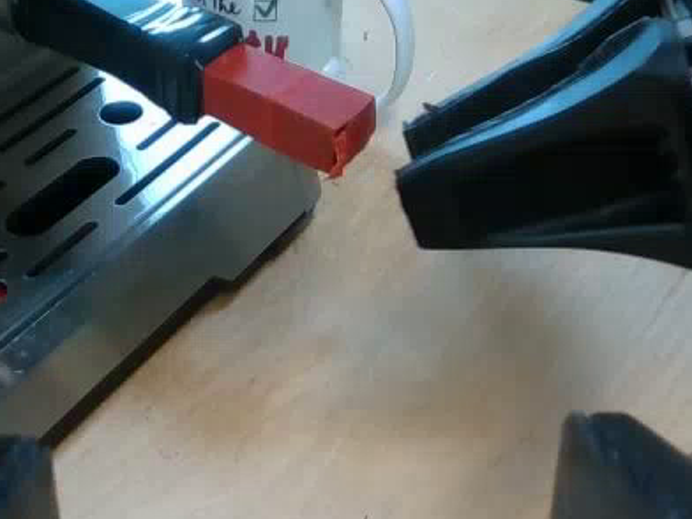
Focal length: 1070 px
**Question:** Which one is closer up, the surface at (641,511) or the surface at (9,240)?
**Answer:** surface at (641,511)

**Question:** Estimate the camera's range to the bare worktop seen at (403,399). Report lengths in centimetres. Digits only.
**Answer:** 41.2

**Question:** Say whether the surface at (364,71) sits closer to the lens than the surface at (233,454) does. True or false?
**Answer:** False.

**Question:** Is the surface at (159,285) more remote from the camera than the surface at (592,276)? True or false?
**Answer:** False.

